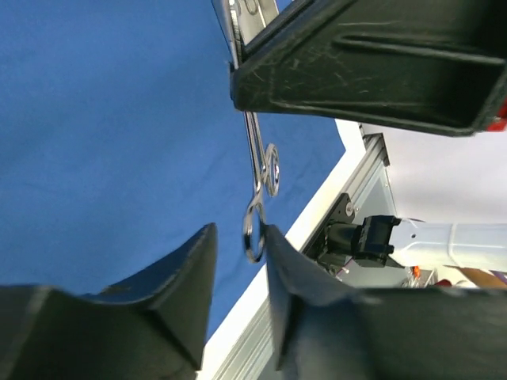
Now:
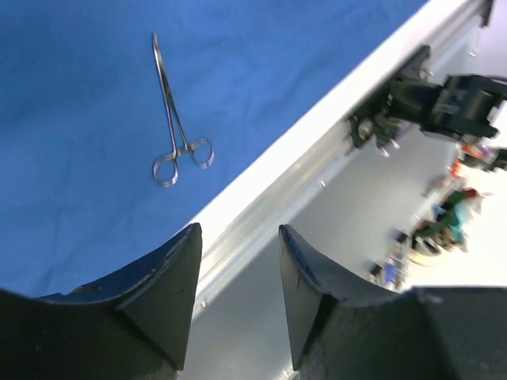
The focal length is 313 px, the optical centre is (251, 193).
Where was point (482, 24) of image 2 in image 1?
[385, 165]
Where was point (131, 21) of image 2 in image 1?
[114, 260]
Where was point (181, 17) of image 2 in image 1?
[149, 245]
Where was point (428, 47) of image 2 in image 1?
[346, 194]
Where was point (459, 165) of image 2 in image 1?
[418, 267]
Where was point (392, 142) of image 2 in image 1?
[343, 269]
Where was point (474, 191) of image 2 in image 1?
[447, 282]
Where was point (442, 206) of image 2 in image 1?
hidden
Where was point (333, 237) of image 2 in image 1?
hidden
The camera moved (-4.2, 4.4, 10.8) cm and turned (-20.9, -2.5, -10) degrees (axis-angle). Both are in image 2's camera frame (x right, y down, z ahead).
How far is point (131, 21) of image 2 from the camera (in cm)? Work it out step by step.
Same point in image 1: (114, 260)
Lens distortion: small
With the camera's turn undone = (114, 260) rotated by (20.9, 2.5, 10) degrees = (130, 121)
Disparity in y = 121 - 21 = 100 px
Pixels from centre = 121 - 193 = -72 px
Depth = (focal length · move down - pixels from centre · move ahead) / disparity = (313 · 4.4 - (-72) · 10.8) / 100 = (1377.2 - (-777.6)) / 100 = 2154.8 / 100 = 21.5 cm
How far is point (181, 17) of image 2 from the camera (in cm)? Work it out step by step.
Same point in image 1: (149, 245)
Lens distortion: small
With the camera's turn undone = (149, 245) rotated by (20.9, 2.5, 10) degrees = (165, 113)
Disparity in y = 113 - 17 = 96 px
Pixels from centre = 113 - 193 = -80 px
Depth = (focal length · move down - pixels from centre · move ahead) / disparity = (313 · 4.4 - (-80) · 10.8) / 96 = (1377.2 - (-864)) / 96 = 2241.2 / 96 = 23.3 cm
